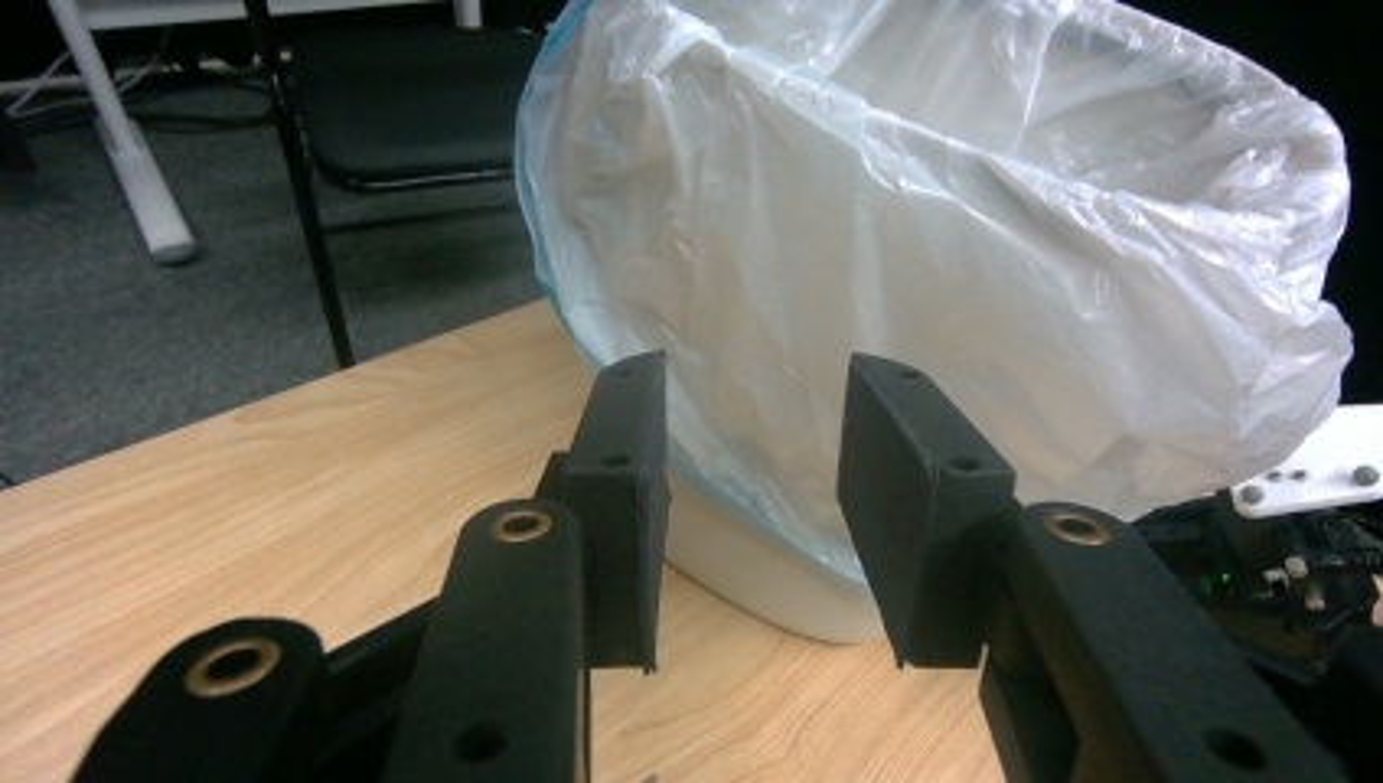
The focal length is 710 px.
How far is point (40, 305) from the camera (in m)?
1.165
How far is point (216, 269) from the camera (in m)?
1.283
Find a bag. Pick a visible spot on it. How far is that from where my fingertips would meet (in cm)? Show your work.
Where the fingertips would meet: at (755, 432), depth ≈ 11.2 cm
Bag: at (1006, 190), depth ≈ 15.2 cm
Ahead = object depth - fingertip depth = 15.2 - 11.2 = 4.0 cm
Right of the fingertips ≈ 5.8 cm
Down from the fingertips ≈ -5.0 cm
Distance = √(ahead² + right² + down²) = √(4.0² + 5.8² + (-5.0)²) = 8.6 cm
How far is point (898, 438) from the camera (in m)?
0.085
